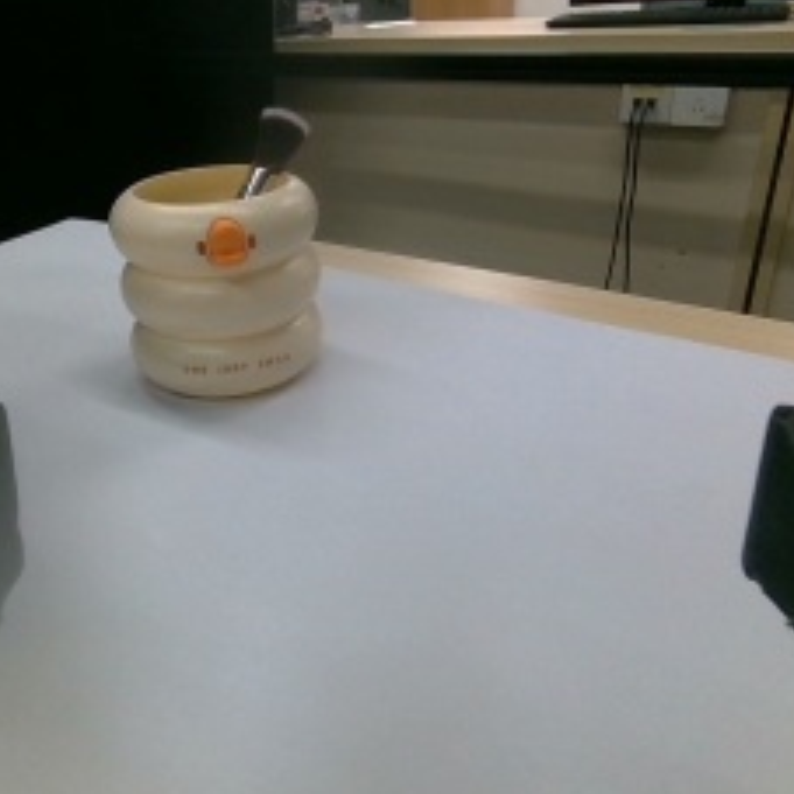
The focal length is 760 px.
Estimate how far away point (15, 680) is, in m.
0.233
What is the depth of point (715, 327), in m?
0.469
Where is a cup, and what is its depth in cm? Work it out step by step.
Position in the image: (218, 306)
Opposite edges: (123, 287), (315, 276)
Size in the image = sqrt((315 - 123)^2 + (287 - 276)^2) = 192 px
Real size: about 9.4 cm
Distance from the camera = focal length * real size / size in the image = 760 * 9.4 / 192 = 37.2 cm
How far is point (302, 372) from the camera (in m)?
0.404
